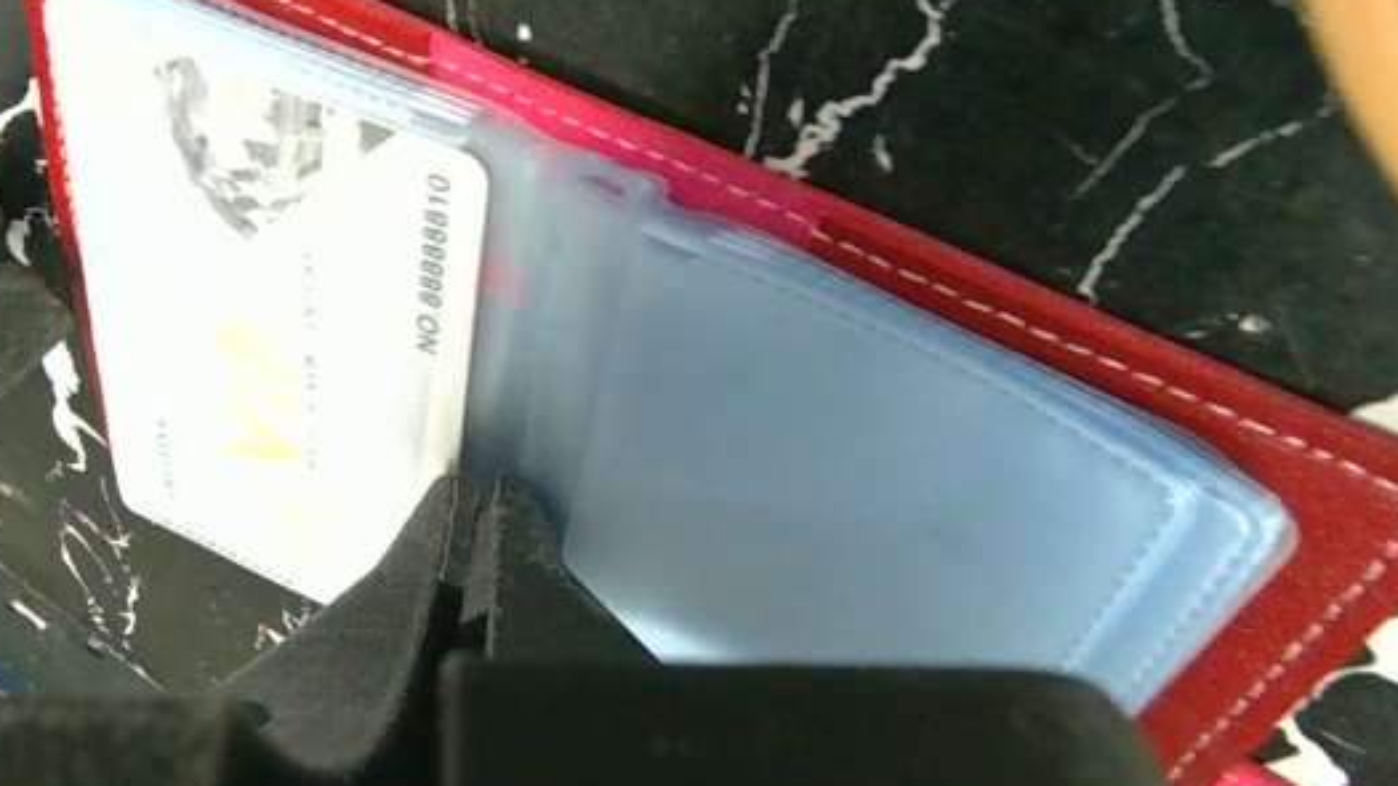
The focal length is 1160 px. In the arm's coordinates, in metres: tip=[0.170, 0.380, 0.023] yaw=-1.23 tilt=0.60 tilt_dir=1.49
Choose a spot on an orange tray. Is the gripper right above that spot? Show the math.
Orange tray: at (1391, 113)
Where the gripper would land: (505, 468)
Gap right in the picture ~ 0.069 m
Gap up in the picture ~ 0.085 m
Picture right, in the arm's axes = (cos(yaw), sin(yaw)) = (cos(-1.23), sin(-1.23)) = (0.334, -0.942)
Picture up, in the arm's axes = (-sin(yaw), cos(yaw)) = (0.942, 0.334)
Move = gap right * picture right + gap up * picture up = 0.069 * (0.334, -0.942) + 0.085 * (0.942, 0.334) = (0.103, -0.037) m
Goal = tip + move = (0.170, 0.380) + (0.103, -0.037) = (0.273, 0.343) m
Distance to move = sqrt(0.103**2 + (-0.037)**2) = 0.109 m
Lined up (within 0.02 m)? 0.109 >= 0.02, so no
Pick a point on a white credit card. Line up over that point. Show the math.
White credit card: at (259, 326)
Where the gripper would land: (505, 468)
Gap right in the picture ~ -0.031 m
Gap up in the picture ~ 0.018 m
Picture right, in the arm's axes = (cos(yaw), sin(yaw)) = (cos(-1.23), sin(-1.23)) = (0.334, -0.942)
Picture up, in the arm's axes = (-sin(yaw), cos(yaw)) = (0.942, 0.334)
Move = gap right * picture right + gap up * picture up = -0.031 * (0.334, -0.942) + 0.018 * (0.942, 0.334) = (0.007, 0.035) m
Goal = tip + move = (0.170, 0.380) + (0.007, 0.035) = (0.177, 0.415) m
Distance to move = sqrt(0.007**2 + 0.035**2) = 0.036 m
Lined up before the move (within 0.02 m)? 0.036 >= 0.02, so no
